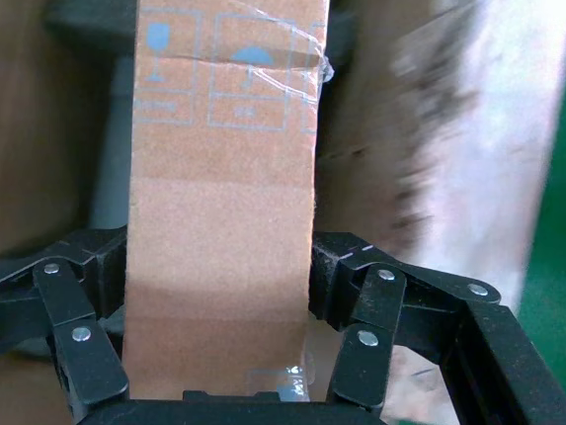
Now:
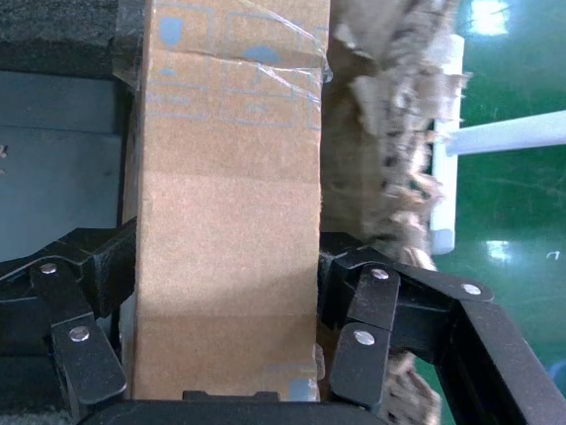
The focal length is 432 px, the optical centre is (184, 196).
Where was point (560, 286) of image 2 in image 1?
out of view
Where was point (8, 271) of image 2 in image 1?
on the gripper
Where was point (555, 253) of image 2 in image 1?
out of view
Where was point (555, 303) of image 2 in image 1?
out of view
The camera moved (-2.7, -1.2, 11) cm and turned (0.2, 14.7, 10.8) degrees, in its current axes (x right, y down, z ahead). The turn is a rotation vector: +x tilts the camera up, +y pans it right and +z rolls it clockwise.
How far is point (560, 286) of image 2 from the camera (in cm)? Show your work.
Same point in image 1: out of view, so can't triangulate
Depth by eye ≈ 46.4 cm
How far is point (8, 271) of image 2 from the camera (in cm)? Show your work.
Same point in image 1: it moves with the camera, so can't triangulate
Depth by eye ≈ 10.8 cm
